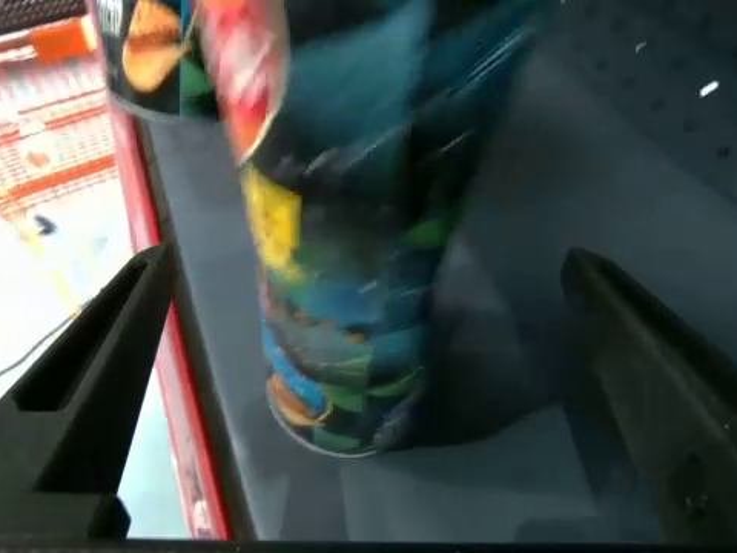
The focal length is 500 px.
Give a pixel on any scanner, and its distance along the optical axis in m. Scanner not found.
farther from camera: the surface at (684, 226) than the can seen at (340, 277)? Yep.
